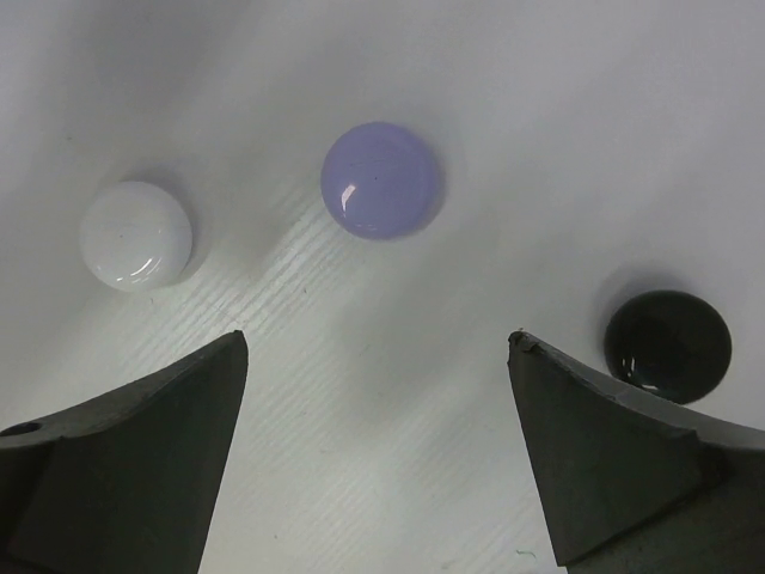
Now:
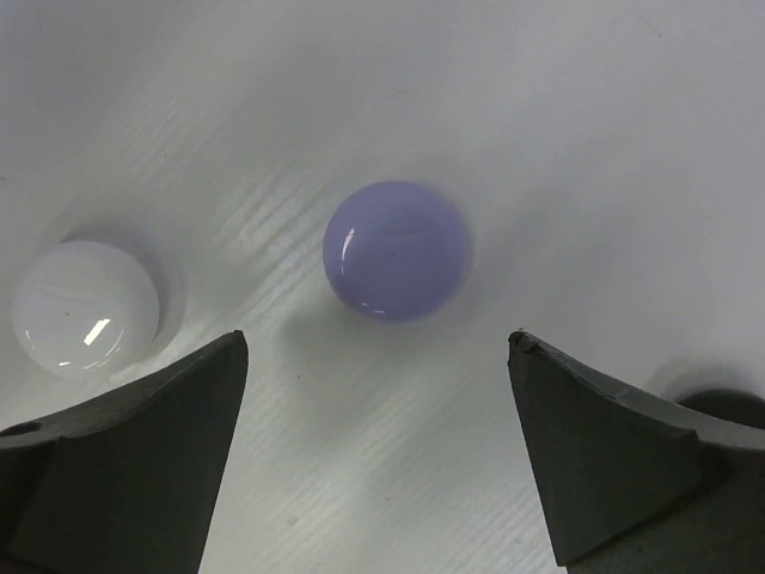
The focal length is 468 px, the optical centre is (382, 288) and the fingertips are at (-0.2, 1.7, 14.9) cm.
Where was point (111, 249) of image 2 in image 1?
[154, 189]
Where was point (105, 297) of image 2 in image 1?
[151, 226]
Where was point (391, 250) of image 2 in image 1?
[374, 174]
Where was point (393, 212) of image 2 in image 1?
[376, 144]
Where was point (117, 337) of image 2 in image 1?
[158, 259]
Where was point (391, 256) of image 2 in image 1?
[374, 180]
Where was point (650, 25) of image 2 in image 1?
out of view
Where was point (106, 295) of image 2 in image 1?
[151, 225]
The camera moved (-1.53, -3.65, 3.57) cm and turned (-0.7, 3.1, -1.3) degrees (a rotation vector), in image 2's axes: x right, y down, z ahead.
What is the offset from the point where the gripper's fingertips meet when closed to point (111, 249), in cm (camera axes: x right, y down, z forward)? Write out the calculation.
In image 1: (154, 189)
Lens distortion: small
Without the rotation = (154, 189) rotated by (0.7, -3.1, 1.3) degrees = (124, 174)
Parallax in y = 174 - 249 = -75 px
Pixels from centre = 174 - 288 = -114 px
Depth = (focal length * move down - pixels from centre * move ahead) / parallax = (468 * (-3.65) - (-114) * 3.57) / (-75) = (-1708.2 - (-406.98)) / (-75) = -1301.22 / (-75) = 17.3 cm
Right of the camera = (x - centre x) * depth / focal length = (111 - 382) * 17.3 / 468 = -10.0 cm
Down from the camera = (y - centre y) * depth / focal length = (249 - 288) * 17.3 / 468 = -1.4 cm
Offset = (right, down, depth) - fingertips = (-10.0, -1.4, 17.3) - (-0.2, 1.7, 14.9) = (-9.8, -3.1, 2.4) cm
If I closed now, would that point be between the fingertips? no
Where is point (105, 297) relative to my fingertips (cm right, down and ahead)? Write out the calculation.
In image 1: (151, 226)
Lens distortion: small
Without the rotation = (151, 226) rotated by (0.7, -3.1, 1.3) degrees = (120, 213)
Parallax in y = 213 - 297 = -84 px
Pixels from centre = 213 - 288 = -75 px
Depth = (focal length * move down - pixels from centre * move ahead) / parallax = (468 * (-3.65) - (-75) * 3.57) / (-84) = (-1708.2 - (-267.75)) / (-84) = -1440.45 / (-84) = 17.1 cm
Right of the camera = (x - centre x) * depth / focal length = (105 - 382) * 17.1 / 468 = -10.1 cm
Down from the camera = (y - centre y) * depth / focal length = (297 - 288) * 17.1 / 468 = 0.3 cm
Offset = (right, down, depth) - fingertips = (-10.1, 0.3, 17.1) - (-0.2, 1.7, 14.9) = (-9.9, -1.4, 2.2) cm
If I closed now, would that point be between the fingertips? no
